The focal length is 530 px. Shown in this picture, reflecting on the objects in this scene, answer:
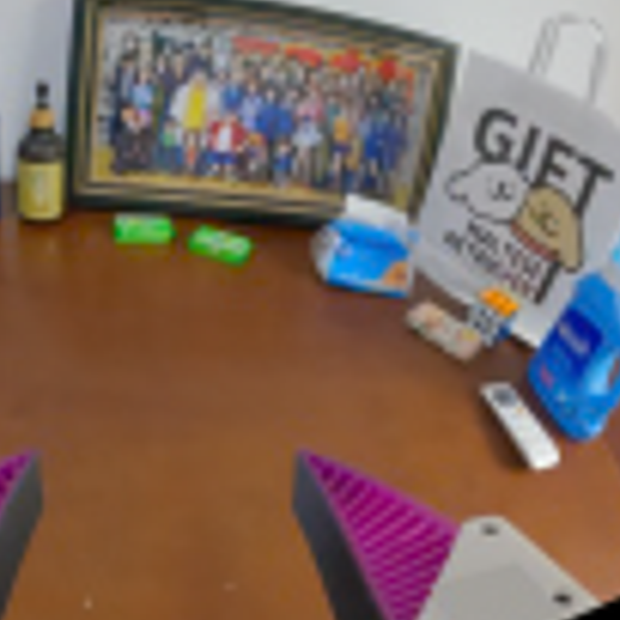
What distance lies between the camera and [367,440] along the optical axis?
0.524 metres

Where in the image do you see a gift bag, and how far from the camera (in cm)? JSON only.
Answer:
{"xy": [537, 191], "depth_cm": 66.3}

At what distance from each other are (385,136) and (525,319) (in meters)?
0.362

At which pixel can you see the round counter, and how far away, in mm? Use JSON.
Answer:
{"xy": [130, 404], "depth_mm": 478}

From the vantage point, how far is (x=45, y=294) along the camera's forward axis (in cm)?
56.7

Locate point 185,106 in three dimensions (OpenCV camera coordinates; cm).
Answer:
(-17.4, -29.8, 72.2)

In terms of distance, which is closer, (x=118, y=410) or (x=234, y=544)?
(x=234, y=544)

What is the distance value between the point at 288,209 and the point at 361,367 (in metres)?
0.322

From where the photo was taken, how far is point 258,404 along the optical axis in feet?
1.729

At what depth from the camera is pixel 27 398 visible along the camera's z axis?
1.456ft

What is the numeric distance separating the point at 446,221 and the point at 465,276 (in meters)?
0.085

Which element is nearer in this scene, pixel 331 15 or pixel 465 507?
pixel 465 507

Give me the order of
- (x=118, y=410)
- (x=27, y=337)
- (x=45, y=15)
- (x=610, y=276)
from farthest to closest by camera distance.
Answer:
(x=45, y=15), (x=610, y=276), (x=27, y=337), (x=118, y=410)

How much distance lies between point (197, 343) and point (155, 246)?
0.205m

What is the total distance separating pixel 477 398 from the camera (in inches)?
24.38

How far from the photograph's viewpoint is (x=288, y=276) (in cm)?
73.1

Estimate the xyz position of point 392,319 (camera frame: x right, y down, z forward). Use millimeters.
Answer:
(112, 13, 712)

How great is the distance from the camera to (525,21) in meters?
0.852

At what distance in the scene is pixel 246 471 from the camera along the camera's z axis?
1.496 ft
